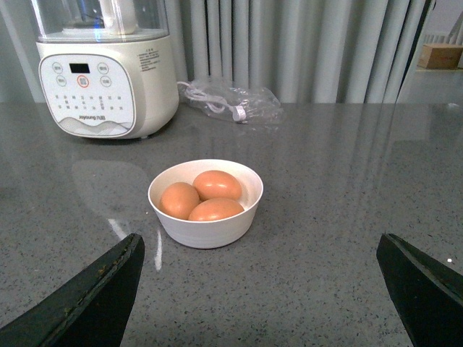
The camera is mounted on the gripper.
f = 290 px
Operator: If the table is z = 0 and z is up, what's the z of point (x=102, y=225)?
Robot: Its height is 0.0 in.
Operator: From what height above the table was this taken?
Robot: It's 8.2 in up.
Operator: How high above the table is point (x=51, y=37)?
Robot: Its height is 6.8 in.
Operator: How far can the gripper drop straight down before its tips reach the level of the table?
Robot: I'd estimate 5.4 in.
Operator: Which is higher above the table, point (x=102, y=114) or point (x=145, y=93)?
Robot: It's point (x=145, y=93).
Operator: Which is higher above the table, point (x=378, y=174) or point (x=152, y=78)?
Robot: Point (x=152, y=78) is higher.
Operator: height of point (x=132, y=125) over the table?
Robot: Its height is 1.7 in.
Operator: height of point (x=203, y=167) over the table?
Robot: Its height is 1.7 in.
